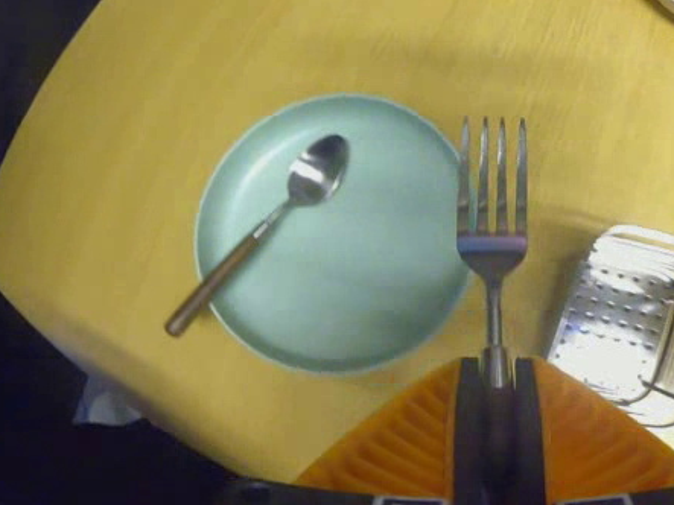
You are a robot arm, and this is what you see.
Q1. From this vantage point, how far off is the silver metal spoon at (265, 224)?
A. 352 mm B. 95 mm C. 183 mm D. 49 mm
A1. A.

Q2. Let me know the depth of the round pale-green plate at (368, 297).
A. 148 mm B. 323 mm
A2. B.

Q3. Which of the spot at (553, 397) and the spot at (200, 388) is at the front, depth-wise?
A. the spot at (200, 388) B. the spot at (553, 397)
A3. B.

